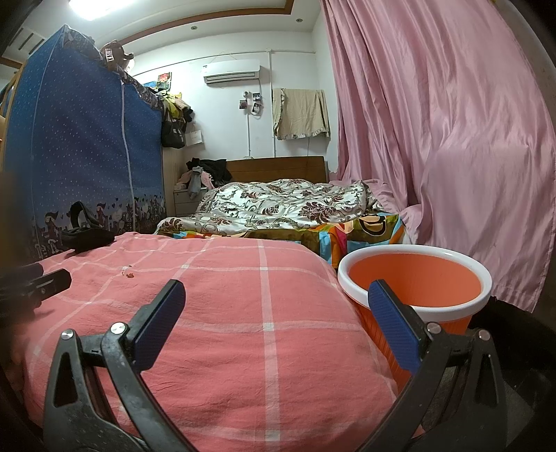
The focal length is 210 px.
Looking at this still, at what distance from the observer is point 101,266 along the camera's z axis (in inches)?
10.32

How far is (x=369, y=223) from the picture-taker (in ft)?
2.620

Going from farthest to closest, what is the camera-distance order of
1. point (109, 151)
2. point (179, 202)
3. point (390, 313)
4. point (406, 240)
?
point (179, 202), point (109, 151), point (406, 240), point (390, 313)

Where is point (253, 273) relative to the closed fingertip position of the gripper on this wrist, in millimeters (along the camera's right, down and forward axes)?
(-26, 29, 132)

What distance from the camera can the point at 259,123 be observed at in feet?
8.862

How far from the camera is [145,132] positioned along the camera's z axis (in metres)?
1.501

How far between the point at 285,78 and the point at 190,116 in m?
1.472

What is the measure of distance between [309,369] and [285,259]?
0.193m

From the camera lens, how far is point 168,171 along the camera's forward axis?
216.7 centimetres

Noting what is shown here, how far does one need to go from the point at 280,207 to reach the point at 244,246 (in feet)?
2.490

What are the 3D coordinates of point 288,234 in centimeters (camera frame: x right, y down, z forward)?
(5.7, 5.0, 80.1)

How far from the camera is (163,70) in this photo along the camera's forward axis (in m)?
2.438

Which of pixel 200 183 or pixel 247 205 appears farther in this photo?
pixel 200 183

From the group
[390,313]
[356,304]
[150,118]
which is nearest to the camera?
[390,313]

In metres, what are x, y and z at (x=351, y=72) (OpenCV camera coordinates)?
(0.677, -1.281, 1.420)

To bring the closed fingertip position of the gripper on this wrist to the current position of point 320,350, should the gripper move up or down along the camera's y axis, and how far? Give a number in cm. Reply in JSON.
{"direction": "down", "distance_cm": 7.1}

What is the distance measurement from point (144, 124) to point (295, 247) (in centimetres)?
182.1

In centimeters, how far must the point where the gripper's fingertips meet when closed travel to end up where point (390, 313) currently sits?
7.2

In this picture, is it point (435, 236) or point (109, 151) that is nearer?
point (435, 236)

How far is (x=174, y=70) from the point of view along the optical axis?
2458 mm

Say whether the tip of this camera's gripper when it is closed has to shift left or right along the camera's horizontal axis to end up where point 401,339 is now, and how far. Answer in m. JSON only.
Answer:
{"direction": "right", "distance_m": 0.052}

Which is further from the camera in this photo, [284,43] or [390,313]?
[284,43]

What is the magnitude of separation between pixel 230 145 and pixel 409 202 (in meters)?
2.341

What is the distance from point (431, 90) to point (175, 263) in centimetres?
111.9

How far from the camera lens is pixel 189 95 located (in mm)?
2554

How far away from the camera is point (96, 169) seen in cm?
87.6

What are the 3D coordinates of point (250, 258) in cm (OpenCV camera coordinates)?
(-3.4, 5.6, 31.5)
